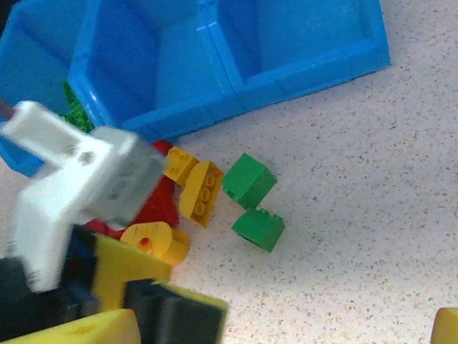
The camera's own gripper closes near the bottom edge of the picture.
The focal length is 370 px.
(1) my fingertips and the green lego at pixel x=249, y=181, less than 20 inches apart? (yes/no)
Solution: Yes.
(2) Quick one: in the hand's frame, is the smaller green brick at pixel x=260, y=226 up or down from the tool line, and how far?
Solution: Move the gripper 4.1 inches down.
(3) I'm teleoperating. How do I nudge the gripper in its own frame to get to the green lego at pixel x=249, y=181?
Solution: Move the gripper 1.2 inches left, 3.0 inches down and 9.9 inches forward.
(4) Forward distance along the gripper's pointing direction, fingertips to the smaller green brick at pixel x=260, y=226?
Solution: Roughly 8.5 inches ahead of the tips.
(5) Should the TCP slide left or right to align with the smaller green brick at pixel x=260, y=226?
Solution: Hmm, left.
